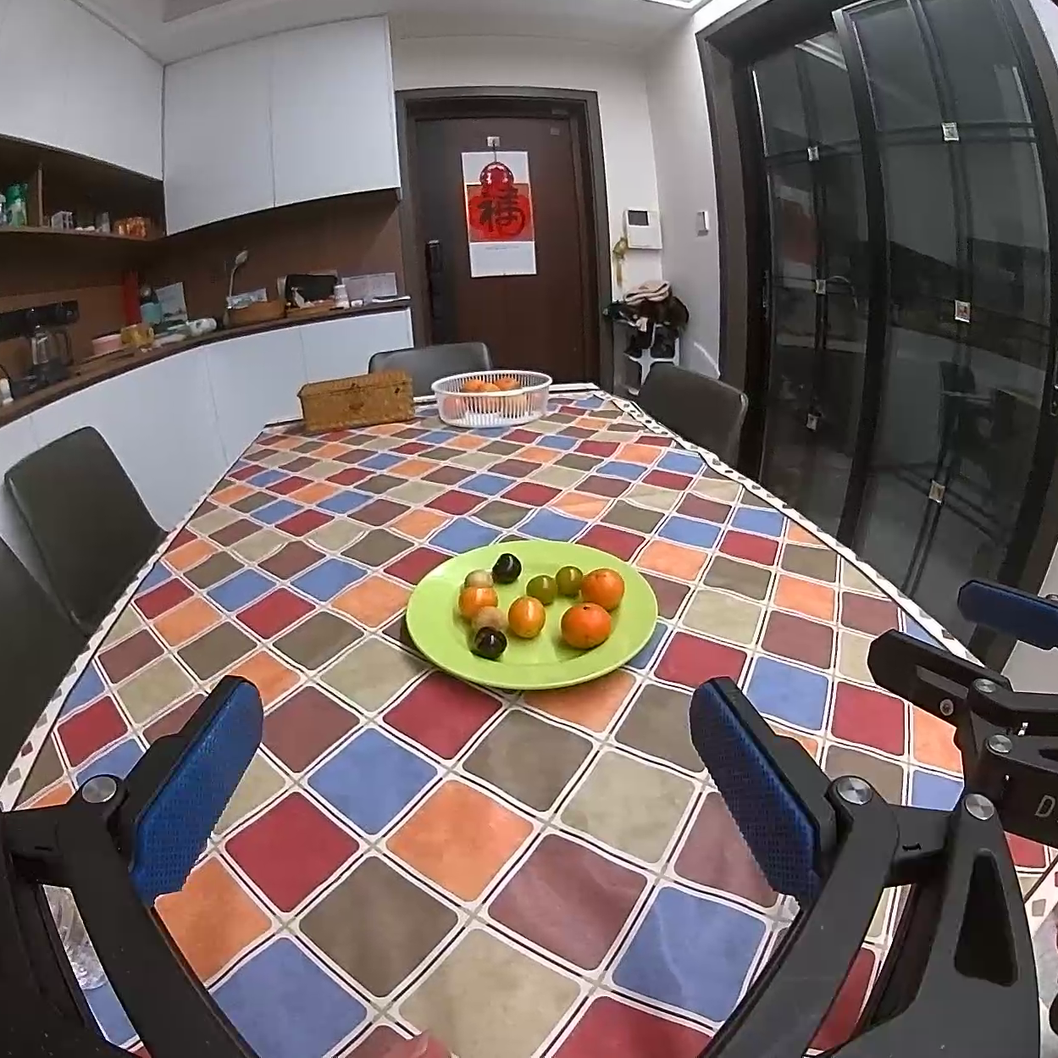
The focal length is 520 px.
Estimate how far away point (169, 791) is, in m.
0.069
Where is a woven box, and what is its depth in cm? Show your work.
Position in the image: (355, 399)
Edge pixels: (302, 409), (411, 393)
Apparent span = √((411 - 302)² + (409 - 393)²) = 110 px
Real span ≈ 24.6 cm
Distance = focal length · real span / apparent span = 520 · 24.6 / 110 = 116.3 cm
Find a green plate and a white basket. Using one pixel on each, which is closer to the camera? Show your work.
Green plate: pixel (608, 661), depth ≈ 37.8 cm
White basket: pixel (492, 399), depth ≈ 102.3 cm
Compare the depths: 37.8 < 102.3
Answer: green plate
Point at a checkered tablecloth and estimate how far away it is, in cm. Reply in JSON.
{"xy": [398, 768], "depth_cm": 32.4}
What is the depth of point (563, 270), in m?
2.397
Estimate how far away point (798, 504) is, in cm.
177.8
